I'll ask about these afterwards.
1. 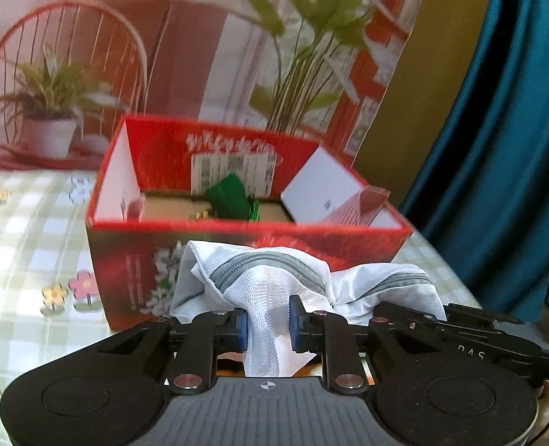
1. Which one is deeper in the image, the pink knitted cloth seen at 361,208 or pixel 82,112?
pixel 82,112
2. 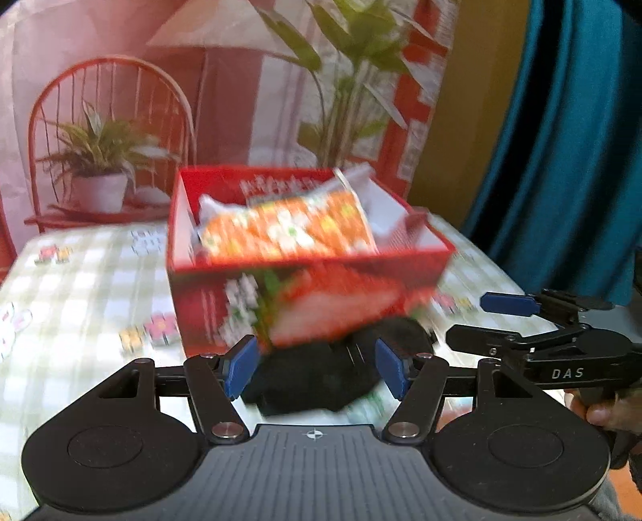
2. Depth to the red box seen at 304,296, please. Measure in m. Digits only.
0.265
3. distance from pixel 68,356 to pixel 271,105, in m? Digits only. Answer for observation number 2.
0.502
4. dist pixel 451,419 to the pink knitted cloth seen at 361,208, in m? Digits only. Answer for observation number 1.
0.262
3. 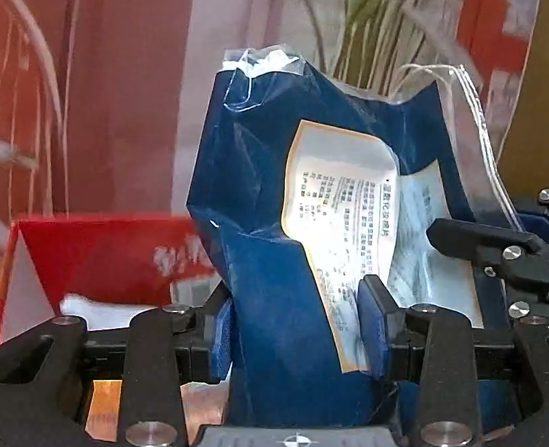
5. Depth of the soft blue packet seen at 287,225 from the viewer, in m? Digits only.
0.146
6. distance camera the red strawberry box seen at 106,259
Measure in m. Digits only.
0.299
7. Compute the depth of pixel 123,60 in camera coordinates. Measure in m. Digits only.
0.406
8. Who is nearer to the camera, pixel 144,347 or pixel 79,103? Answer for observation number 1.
pixel 144,347
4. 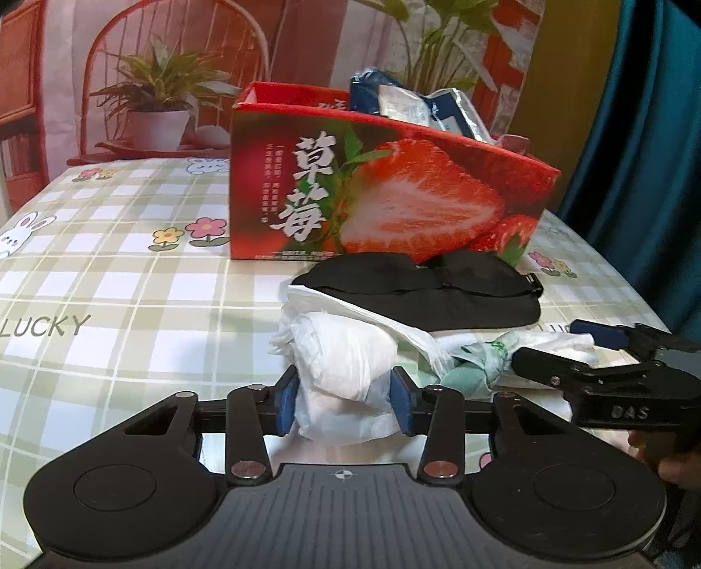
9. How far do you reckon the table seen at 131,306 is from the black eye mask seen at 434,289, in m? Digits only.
0.227
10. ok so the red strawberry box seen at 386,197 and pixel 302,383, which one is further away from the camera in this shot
red strawberry box seen at 386,197
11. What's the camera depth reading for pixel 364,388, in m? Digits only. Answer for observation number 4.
0.130
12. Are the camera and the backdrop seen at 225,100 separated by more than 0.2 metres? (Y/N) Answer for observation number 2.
Y.
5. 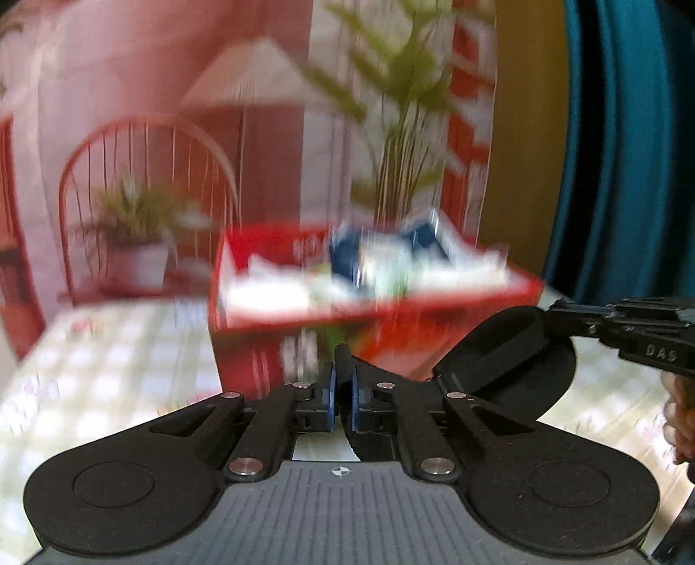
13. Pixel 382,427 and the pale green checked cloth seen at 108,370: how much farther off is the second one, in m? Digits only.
0.211
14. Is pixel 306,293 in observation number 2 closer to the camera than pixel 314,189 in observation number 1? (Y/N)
Y.
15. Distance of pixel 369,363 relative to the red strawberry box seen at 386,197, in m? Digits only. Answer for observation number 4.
0.145
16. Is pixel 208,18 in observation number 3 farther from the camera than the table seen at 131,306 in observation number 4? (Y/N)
Y.
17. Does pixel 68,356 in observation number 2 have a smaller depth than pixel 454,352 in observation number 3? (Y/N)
N.
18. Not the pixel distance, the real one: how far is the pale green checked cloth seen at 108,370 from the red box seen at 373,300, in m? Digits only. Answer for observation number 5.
0.317
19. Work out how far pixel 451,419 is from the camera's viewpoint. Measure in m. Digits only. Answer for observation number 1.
0.038
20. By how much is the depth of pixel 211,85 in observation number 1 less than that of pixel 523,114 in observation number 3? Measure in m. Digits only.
0.091
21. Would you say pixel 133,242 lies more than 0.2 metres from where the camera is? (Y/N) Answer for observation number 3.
Y.
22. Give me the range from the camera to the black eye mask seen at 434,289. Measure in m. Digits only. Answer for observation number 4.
0.253
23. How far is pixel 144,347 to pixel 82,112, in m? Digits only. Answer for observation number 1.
0.515
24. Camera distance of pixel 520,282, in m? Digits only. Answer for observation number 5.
0.279
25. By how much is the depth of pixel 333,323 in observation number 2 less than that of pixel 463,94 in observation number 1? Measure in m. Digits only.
0.270
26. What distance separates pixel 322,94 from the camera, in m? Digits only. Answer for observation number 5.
0.465
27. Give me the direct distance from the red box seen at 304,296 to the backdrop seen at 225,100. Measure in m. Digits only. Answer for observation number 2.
0.407
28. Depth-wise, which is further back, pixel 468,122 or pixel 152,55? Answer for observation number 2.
pixel 468,122
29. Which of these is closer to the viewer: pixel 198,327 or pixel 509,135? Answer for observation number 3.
pixel 198,327
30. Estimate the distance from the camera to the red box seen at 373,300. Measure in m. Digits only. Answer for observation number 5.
0.231
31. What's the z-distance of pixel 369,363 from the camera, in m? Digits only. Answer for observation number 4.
0.139
